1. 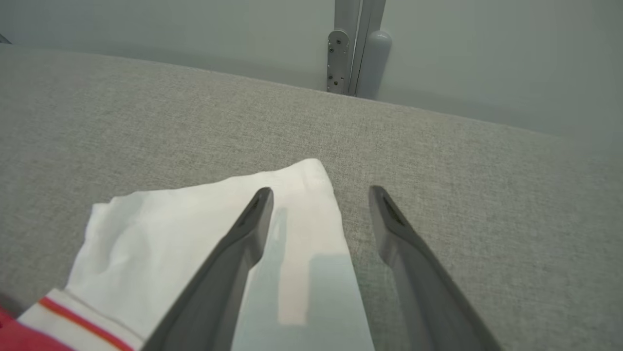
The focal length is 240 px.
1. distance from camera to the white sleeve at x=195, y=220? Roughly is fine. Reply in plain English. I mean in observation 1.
From the lens, the white sleeve at x=195, y=220 is about 0.14 m away.
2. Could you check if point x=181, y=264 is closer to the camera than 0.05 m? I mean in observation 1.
No
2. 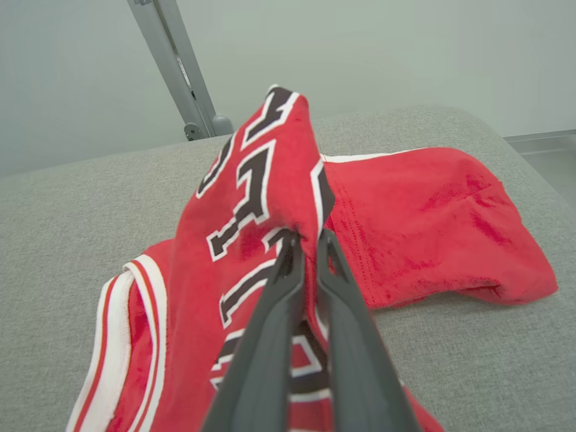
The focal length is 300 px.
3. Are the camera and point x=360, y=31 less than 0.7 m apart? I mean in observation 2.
Yes
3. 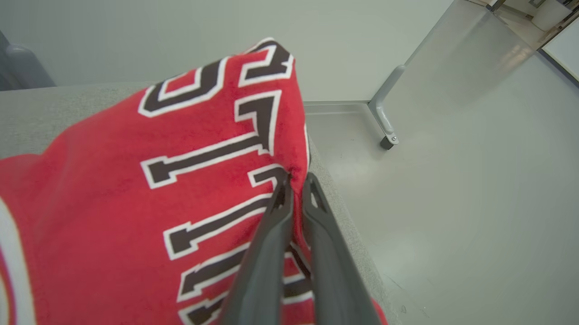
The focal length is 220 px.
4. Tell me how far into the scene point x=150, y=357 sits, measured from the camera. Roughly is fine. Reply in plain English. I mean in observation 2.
By my estimate, point x=150, y=357 is 0.19 m from the camera.
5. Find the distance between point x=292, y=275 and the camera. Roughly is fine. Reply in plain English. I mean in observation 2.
From the lens, point x=292, y=275 is about 0.08 m away.
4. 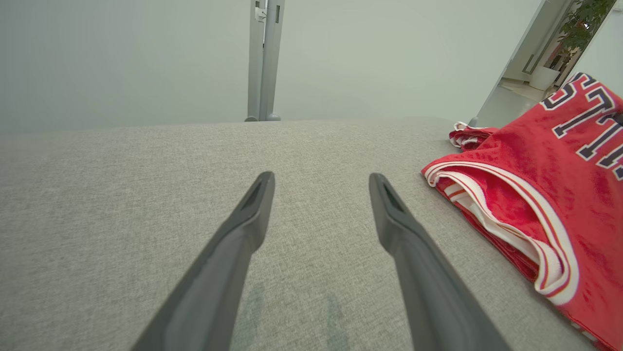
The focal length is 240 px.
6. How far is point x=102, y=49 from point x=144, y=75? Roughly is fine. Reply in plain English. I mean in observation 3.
A straight line from point x=102, y=49 to point x=144, y=75 would be 0.09 m long.
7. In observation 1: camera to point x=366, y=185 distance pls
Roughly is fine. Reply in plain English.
From where the picture was taken, point x=366, y=185 is about 0.16 m away.
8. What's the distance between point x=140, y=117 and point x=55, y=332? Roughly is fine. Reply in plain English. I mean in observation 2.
As the crow flies, point x=140, y=117 to point x=55, y=332 is 0.53 m.
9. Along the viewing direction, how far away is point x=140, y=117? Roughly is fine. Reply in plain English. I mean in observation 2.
Along the camera's viewing axis, point x=140, y=117 is 0.65 m out.
